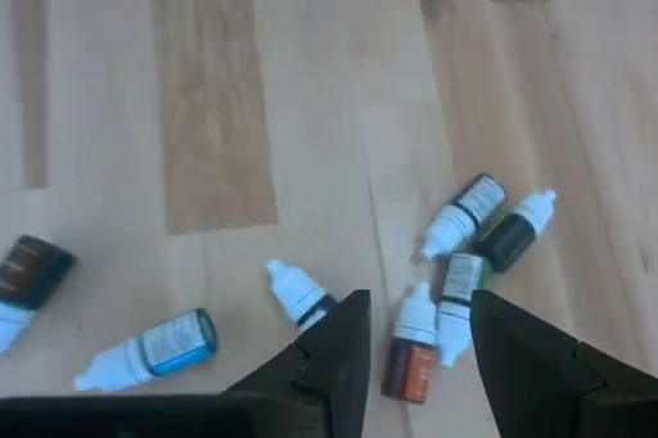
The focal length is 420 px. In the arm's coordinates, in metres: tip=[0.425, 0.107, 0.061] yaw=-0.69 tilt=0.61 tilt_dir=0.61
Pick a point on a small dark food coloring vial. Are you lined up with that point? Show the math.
Small dark food coloring vial: pixel (410, 361)
Going straight down, the gripper lands at: (373, 315)
Gap right in the picture ≈ 0.012 m
Gap up in the picture ≈ -0.018 m
Picture right, in the arm's axes = (cos(yaw), sin(yaw)) = (cos(-0.69), sin(-0.69)) = (0.771, -0.637)
Picture up, in the arm's axes = (-sin(yaw), cos(yaw)) = (0.637, 0.771)
Move = gap right × picture right + gap up × picture up = 0.012 × (0.771, -0.637) + (-0.018) × (0.637, 0.771) = (-0.002, -0.022) m
Goal = tip + move = (0.425, 0.107) + (-0.002, -0.022) = (0.423, 0.085) m
Distance to move = √((-0.002)² + (-0.022)²) = 0.022 m
Lined up (within 0.02 m)? 0.022 ≥ 0.02, so no
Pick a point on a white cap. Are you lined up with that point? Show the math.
White cap: pixel (536, 207)
Going straight down, the gripper lands at: (373, 315)
Gap right in the picture ≈ 0.074 m
Gap up in the picture ≈ 0.049 m
Picture right, in the arm's axes = (cos(yaw), sin(yaw)) = (cos(-0.69), sin(-0.69)) = (0.771, -0.637)
Picture up, in the arm's axes = (-sin(yaw), cos(yaw)) = (0.637, 0.771)
Move = gap right × picture right + gap up × picture up = 0.074 × (0.771, -0.637) + 0.049 × (0.637, 0.771) = (0.088, -0.009) m
Goal = tip + move = (0.425, 0.107) + (0.088, -0.009) = (0.513, 0.098) m
Distance to move = √(0.088² + (-0.009)²) = 0.088 m
Lined up (within 0.02 m)? 0.088 ≥ 0.02, so no
